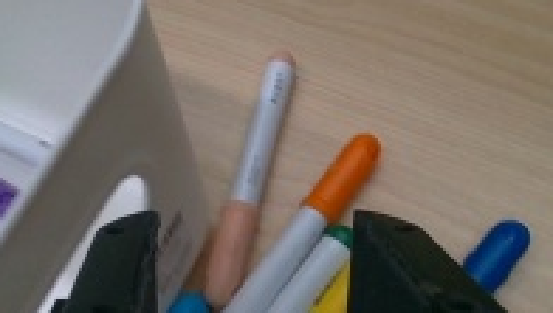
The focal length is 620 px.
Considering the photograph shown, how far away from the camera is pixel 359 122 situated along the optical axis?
31.0 centimetres

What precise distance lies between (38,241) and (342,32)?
233 millimetres

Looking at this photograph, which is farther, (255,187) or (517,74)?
(517,74)

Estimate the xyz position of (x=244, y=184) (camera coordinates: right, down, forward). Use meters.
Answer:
(-0.015, 0.013, 0.280)

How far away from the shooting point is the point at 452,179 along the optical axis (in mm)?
291

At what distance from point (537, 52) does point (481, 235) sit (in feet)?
0.34

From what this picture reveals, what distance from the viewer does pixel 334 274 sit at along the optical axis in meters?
0.26

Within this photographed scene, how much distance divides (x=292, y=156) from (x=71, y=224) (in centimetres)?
16.2

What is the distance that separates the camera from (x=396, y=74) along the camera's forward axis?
1.057 ft

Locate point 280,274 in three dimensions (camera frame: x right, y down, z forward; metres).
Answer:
(0.001, 0.050, 0.259)

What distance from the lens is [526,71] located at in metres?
0.32

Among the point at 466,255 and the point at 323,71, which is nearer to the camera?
the point at 466,255

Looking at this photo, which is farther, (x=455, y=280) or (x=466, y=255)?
(x=466, y=255)

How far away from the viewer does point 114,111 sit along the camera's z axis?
0.507ft

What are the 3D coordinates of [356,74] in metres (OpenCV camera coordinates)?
(0.040, -0.041, 0.324)

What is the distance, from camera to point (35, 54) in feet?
0.94

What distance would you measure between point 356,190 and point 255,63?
0.09 m

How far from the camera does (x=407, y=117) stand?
30.9 centimetres

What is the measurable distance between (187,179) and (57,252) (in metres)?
0.07

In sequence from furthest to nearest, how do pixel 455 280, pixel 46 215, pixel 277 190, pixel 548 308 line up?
pixel 277 190 > pixel 548 308 > pixel 46 215 > pixel 455 280

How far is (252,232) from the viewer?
0.27 metres

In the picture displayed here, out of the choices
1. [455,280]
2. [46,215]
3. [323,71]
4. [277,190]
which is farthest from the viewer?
[323,71]

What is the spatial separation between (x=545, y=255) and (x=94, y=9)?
20.7cm
